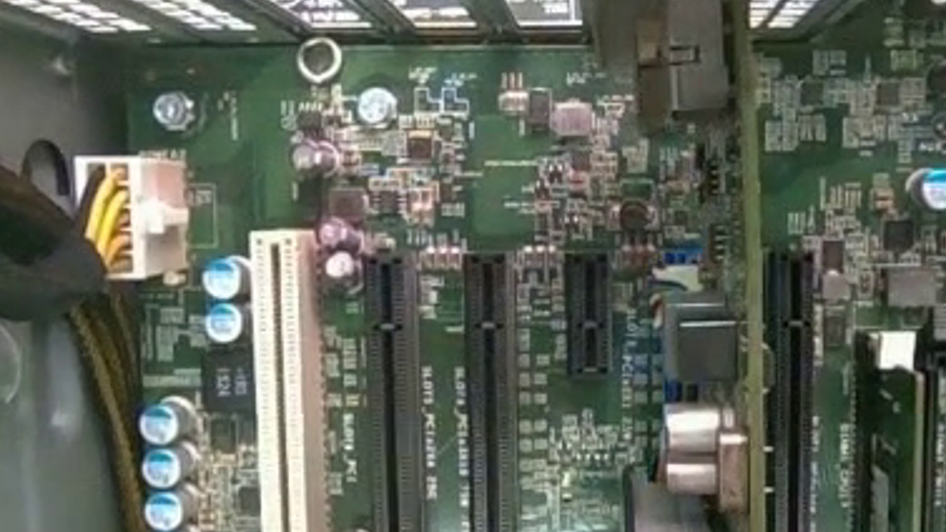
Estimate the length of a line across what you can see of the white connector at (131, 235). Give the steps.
Physical size ~ 2.3 cm
Opposite edges: (131, 156), (131, 279)
Size in the image = 279 - 156 = 123 px
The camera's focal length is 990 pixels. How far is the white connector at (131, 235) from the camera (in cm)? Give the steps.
Depth = focal length * physical size / size in the image = 990 * 2.3 / 123 = 18.5 cm
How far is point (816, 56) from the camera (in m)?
0.201
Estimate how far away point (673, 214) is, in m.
0.204
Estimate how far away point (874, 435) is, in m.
0.202
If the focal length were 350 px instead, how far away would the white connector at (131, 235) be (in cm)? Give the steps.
Depth = focal length * physical size / size in the image = 350 * 2.3 / 123 = 6.5 cm
